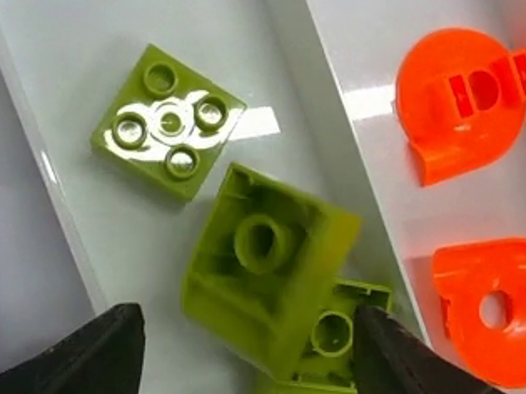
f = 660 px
(1) Panning which way, right or left, would bring the lime green brick located at <166, 129> through the centre of the view before it exits?
Solution: left
(2) Which way should the lime green brick located at <166, 129> slide to get closer to the centre of the photo, left or right?
Solution: right
